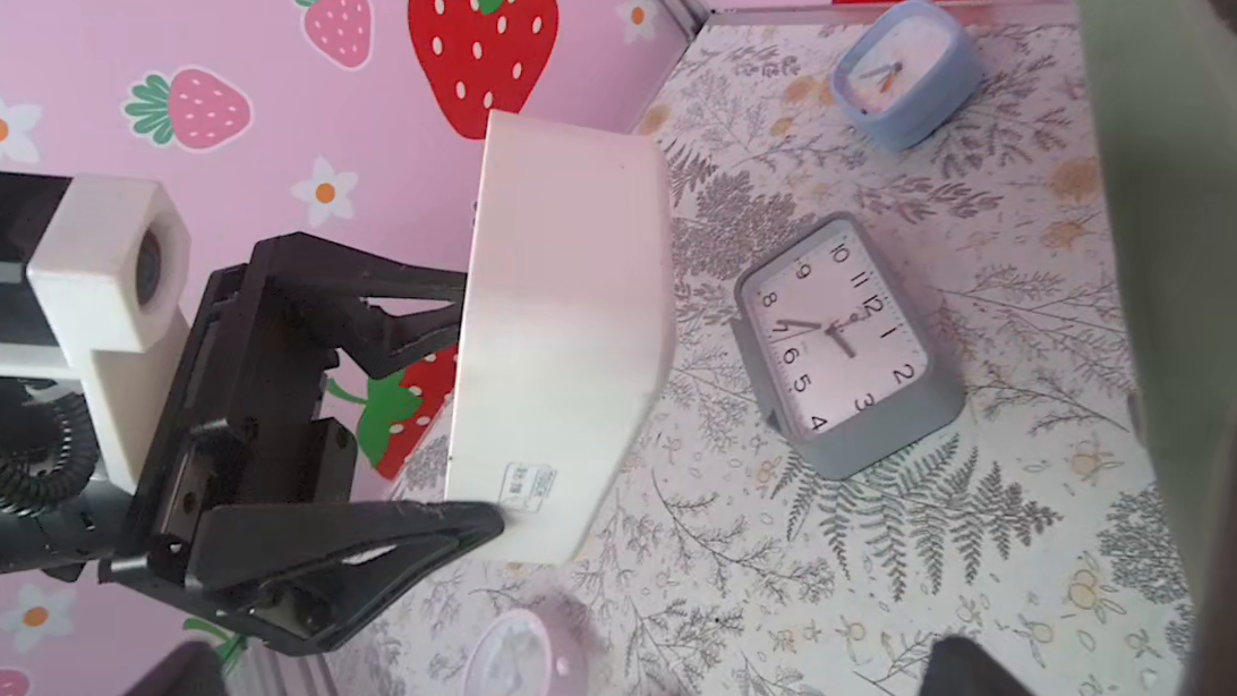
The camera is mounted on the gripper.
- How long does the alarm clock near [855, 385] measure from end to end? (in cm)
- It's about 15.7 centimeters long.
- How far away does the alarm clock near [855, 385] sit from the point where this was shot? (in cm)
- Its depth is about 45.5 centimeters.
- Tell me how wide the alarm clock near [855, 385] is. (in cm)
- My estimate is 10.5 centimeters.
